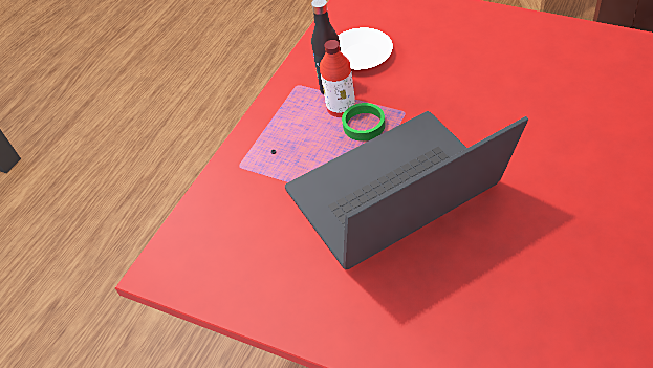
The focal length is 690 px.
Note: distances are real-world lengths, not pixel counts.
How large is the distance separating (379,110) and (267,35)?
1441mm

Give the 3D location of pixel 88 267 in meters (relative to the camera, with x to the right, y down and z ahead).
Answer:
(-0.725, 0.256, 2.168)

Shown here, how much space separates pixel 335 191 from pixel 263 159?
0.619 feet

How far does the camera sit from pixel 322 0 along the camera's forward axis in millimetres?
1401

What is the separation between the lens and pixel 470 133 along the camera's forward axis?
1.432 meters

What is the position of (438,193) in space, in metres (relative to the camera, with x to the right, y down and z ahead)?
(0.196, 0.016, 1.190)

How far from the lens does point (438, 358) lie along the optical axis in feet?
3.688

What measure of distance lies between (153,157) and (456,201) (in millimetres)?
1431

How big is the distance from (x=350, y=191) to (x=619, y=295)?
53.1 centimetres

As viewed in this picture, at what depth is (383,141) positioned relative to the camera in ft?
4.702

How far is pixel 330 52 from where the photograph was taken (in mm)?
1394

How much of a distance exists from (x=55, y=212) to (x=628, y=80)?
5.909 feet

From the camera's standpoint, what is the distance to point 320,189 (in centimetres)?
137.1

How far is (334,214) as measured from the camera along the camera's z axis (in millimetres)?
1325

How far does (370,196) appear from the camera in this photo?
4.403 feet

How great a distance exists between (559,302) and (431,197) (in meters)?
0.283

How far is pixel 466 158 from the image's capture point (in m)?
1.128

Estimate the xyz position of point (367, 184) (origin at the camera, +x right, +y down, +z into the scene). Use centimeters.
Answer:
(8.2, 0.0, 136.4)
